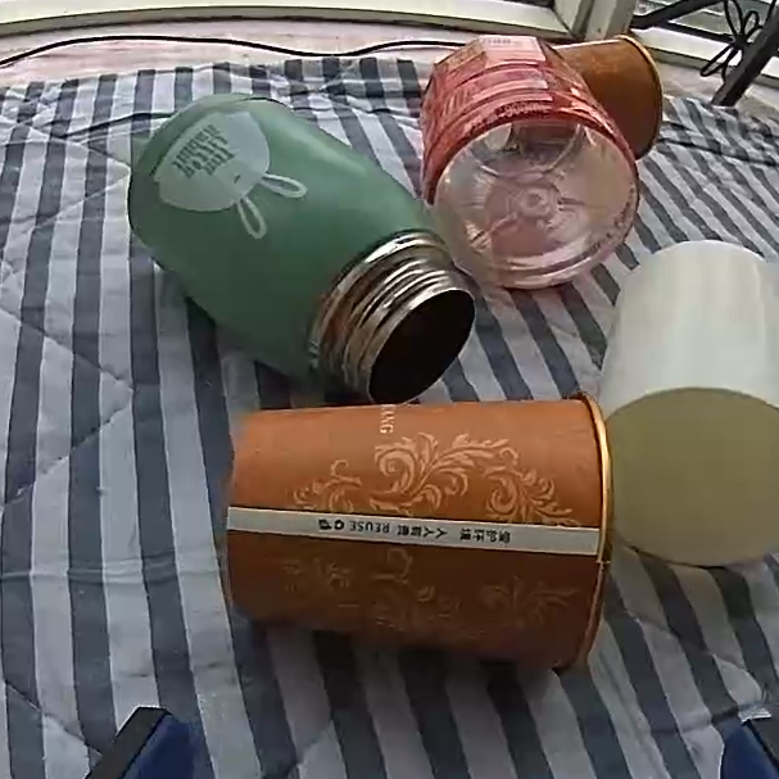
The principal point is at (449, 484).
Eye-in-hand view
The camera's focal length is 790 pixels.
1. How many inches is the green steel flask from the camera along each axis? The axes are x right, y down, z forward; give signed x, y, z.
(-1.9, -3.0, 8.5)
